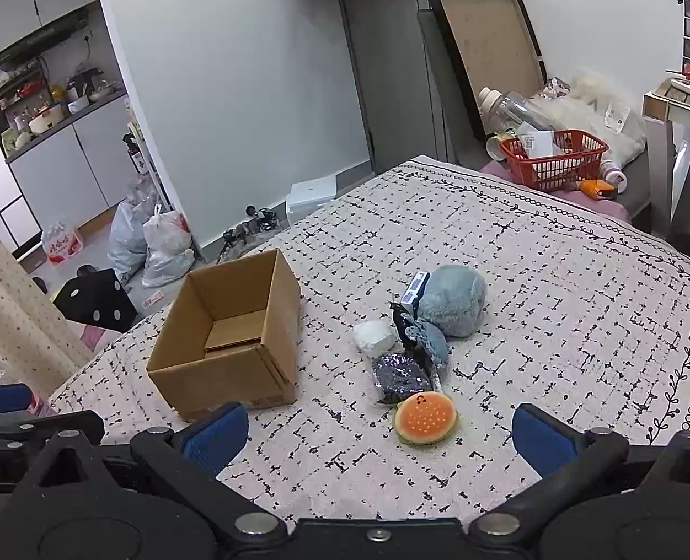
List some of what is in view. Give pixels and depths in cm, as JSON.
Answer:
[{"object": "dark glittery pouch", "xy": [403, 376], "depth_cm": 41.6}, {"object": "white pouch", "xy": [375, 334], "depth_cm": 48.1}, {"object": "red basket", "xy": [557, 162], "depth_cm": 68.1}, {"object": "open cardboard box", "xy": [235, 337], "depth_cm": 57.9}, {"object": "burger plush", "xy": [425, 417], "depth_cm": 36.4}, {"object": "blue-grey plush ball", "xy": [453, 299], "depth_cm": 43.9}]

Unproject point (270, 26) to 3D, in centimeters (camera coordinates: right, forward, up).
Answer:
(-31.4, 140.1, 101.4)

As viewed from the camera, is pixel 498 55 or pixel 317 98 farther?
pixel 317 98

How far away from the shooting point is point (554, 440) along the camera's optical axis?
0.296 feet

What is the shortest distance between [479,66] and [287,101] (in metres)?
0.945

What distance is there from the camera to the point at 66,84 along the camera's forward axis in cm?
208.6

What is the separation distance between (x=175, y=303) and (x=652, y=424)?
594 mm

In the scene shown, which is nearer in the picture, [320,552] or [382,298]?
[320,552]

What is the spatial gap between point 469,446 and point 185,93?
150.2 cm

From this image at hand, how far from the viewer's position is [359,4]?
4.704ft

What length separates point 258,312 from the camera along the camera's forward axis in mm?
609

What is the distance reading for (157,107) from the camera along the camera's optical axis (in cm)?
131.5

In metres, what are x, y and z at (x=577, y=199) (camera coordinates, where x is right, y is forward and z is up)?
(0.434, 0.678, 0.160)

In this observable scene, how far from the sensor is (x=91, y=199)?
89.21 inches

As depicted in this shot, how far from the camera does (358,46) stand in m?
1.589

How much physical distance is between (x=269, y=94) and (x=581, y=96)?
3.815ft

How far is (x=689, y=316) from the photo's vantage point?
393 millimetres

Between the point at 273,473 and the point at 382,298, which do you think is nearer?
the point at 273,473
